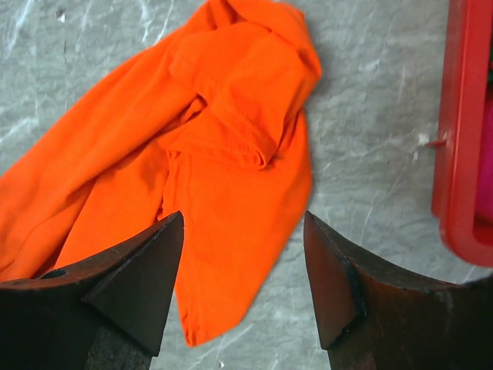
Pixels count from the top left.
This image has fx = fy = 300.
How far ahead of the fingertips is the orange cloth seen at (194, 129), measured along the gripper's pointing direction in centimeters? 12.8 centimeters
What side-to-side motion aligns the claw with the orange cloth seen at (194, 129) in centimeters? left: 4.8 centimeters
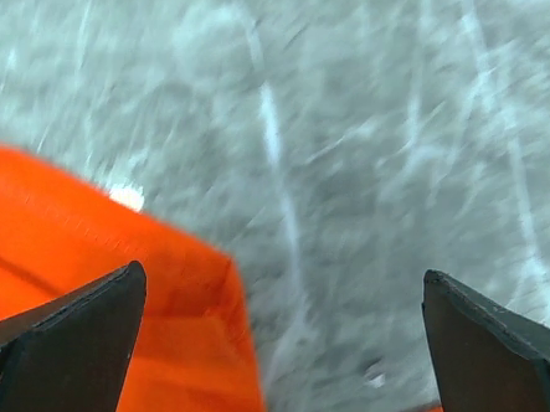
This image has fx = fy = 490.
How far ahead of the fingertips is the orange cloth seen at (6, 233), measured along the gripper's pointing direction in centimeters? 2.2 centimeters
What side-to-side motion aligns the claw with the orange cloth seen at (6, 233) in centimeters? left: 9.8 centimeters
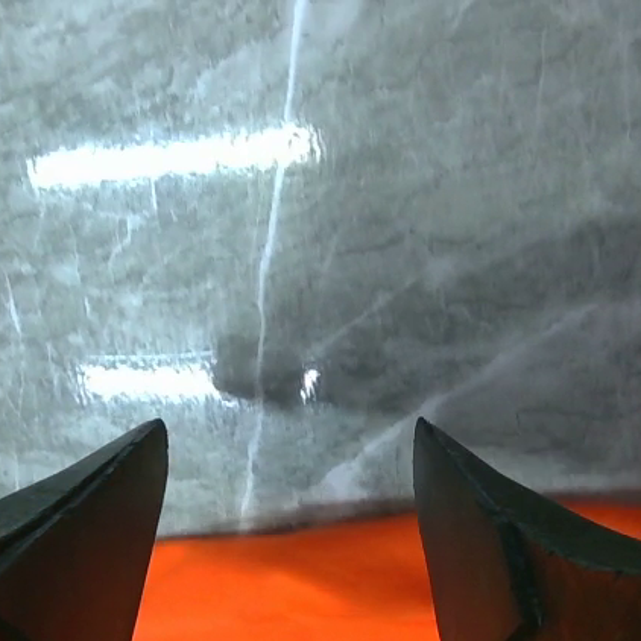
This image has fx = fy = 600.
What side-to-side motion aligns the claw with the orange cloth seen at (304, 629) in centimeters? right: 0.4 centimeters
